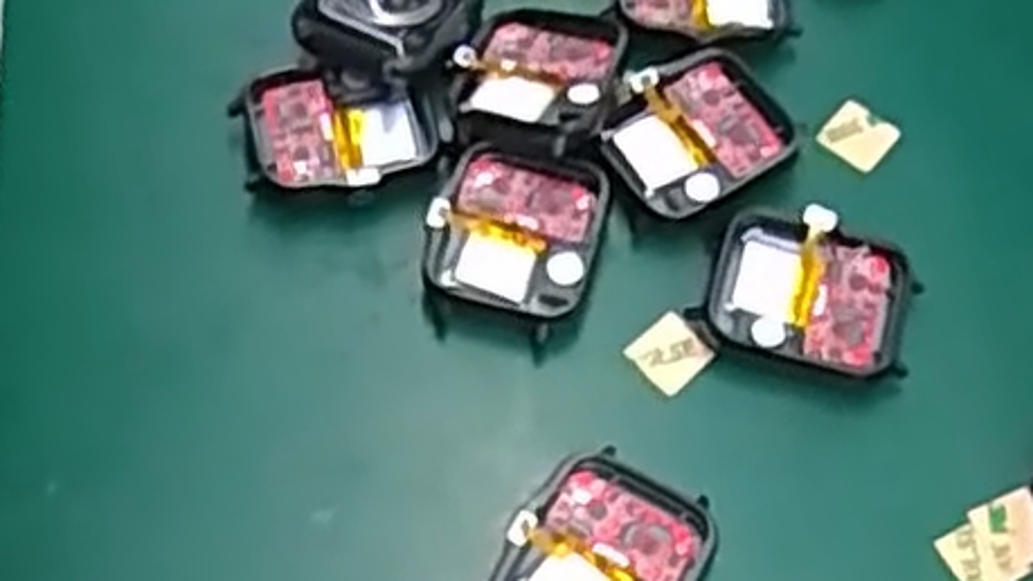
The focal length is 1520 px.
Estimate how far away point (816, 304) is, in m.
0.34
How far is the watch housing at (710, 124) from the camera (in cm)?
36.0
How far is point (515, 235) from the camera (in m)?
0.34
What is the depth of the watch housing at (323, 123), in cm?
36.1
